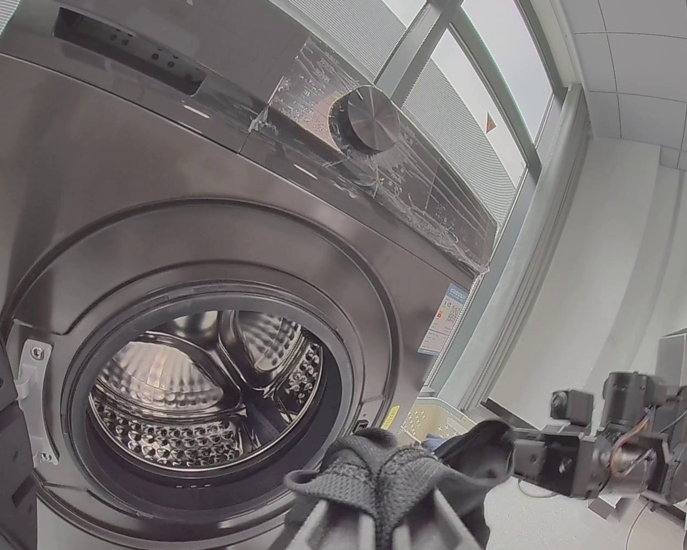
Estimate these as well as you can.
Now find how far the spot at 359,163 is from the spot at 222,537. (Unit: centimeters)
50.4
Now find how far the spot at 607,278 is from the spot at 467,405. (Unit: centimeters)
157.1
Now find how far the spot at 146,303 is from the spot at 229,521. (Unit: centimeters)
32.3
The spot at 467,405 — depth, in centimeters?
184.9
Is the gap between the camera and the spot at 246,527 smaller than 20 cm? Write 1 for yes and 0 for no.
0
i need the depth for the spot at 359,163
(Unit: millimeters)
238
